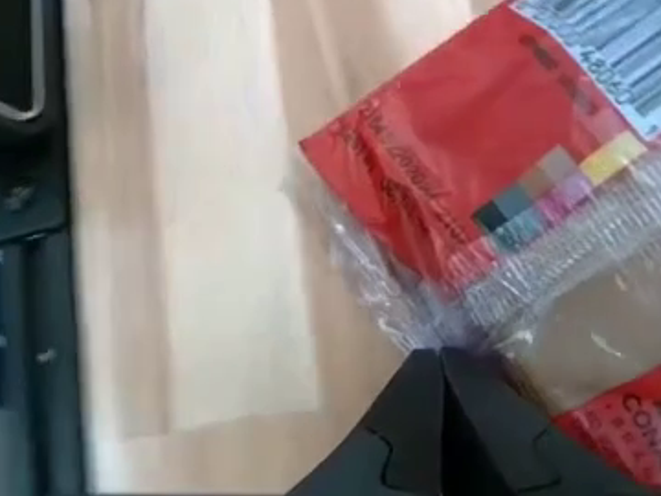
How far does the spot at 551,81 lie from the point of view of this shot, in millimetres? 101 mm
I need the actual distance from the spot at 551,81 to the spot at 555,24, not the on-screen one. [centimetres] 1.0 cm
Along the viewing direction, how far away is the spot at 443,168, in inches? 4.2 in
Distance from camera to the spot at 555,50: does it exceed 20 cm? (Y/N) N
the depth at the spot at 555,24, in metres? 0.102 m
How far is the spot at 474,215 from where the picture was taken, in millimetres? 101 mm
